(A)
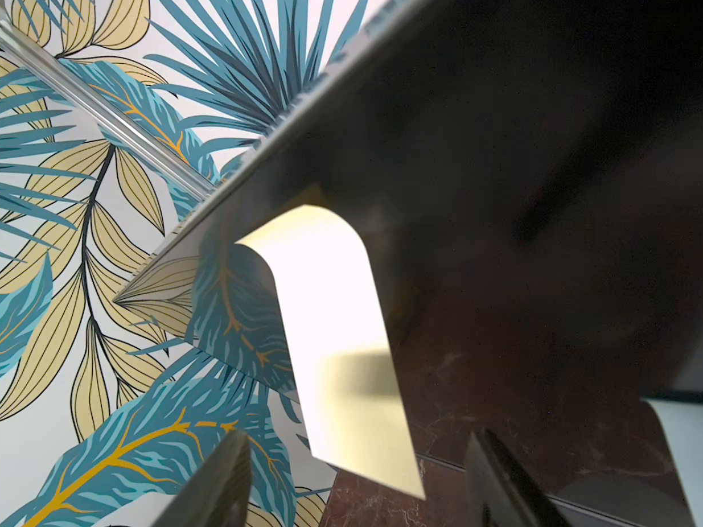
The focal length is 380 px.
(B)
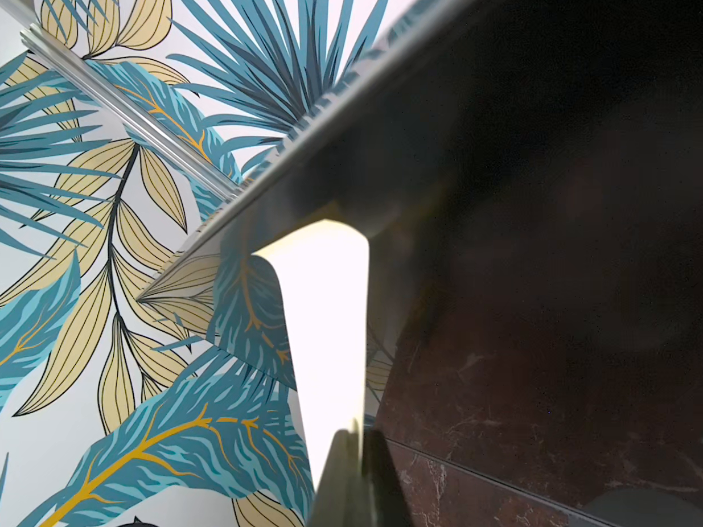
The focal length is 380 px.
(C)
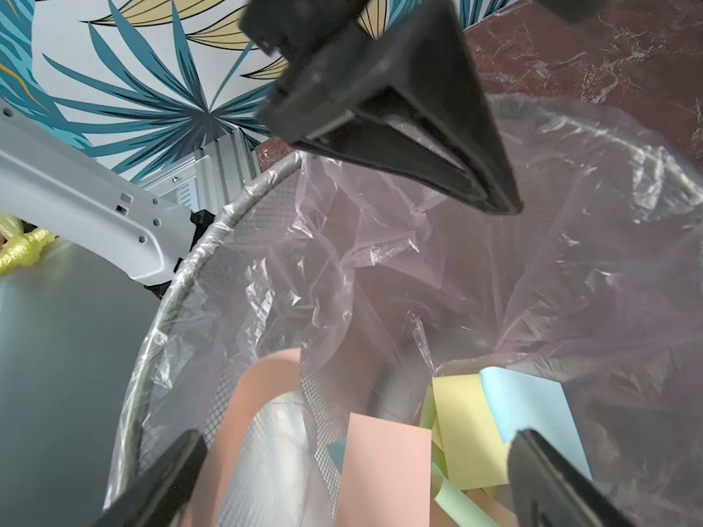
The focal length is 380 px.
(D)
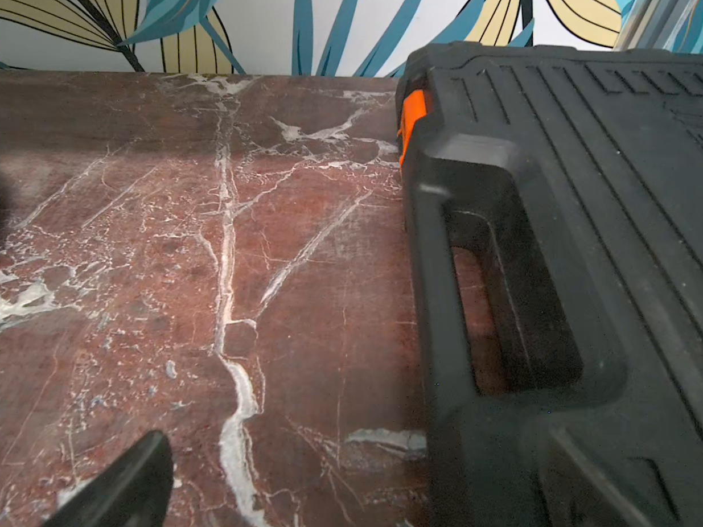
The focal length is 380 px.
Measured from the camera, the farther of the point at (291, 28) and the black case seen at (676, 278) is the point at (291, 28).
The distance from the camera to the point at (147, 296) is 8.9 inches.
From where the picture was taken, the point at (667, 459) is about 4.2 inches away.
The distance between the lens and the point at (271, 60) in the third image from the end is 20.4 inches.
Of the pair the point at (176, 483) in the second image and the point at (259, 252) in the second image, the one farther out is the point at (176, 483) in the second image.
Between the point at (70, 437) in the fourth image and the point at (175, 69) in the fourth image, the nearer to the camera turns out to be the point at (70, 437) in the fourth image.
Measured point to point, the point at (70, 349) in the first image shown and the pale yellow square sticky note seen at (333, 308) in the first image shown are 28.3 inches apart.
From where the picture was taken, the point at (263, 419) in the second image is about 31.5 inches away.
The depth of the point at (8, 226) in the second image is 24.5 inches.
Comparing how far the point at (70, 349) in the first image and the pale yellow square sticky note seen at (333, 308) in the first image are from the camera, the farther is the point at (70, 349) in the first image.
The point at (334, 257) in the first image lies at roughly 4.1 inches from the camera.
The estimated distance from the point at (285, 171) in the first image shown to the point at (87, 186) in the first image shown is 30.8 inches.
